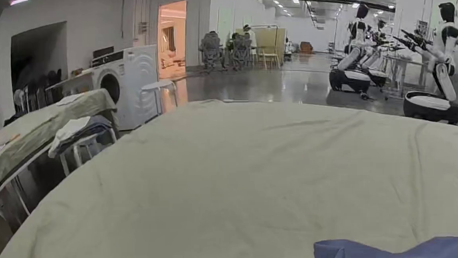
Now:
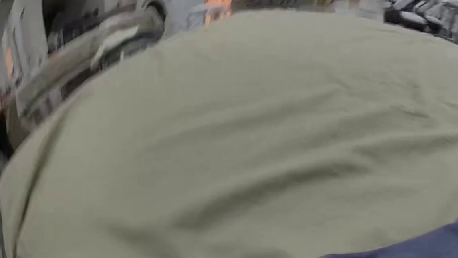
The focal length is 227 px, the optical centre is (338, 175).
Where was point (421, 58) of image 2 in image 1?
[343, 167]
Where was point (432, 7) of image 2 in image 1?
[375, 61]
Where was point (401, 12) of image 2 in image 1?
[346, 71]
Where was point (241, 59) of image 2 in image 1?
[169, 205]
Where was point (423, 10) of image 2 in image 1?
[367, 65]
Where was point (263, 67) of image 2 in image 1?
[186, 221]
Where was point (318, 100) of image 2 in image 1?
out of view
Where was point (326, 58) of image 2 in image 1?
[243, 198]
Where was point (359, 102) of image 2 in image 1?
out of view
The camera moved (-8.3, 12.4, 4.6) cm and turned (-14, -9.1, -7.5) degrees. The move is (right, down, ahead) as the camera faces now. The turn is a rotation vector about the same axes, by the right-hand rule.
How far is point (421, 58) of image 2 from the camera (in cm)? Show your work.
In image 1: (343, 167)
Lens distortion: too large to triangulate
Estimated depth ≈ 43.6 cm
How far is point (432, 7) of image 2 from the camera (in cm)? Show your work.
In image 1: (375, 61)
Lens distortion: too large to triangulate
Estimated depth ≈ 378.3 cm
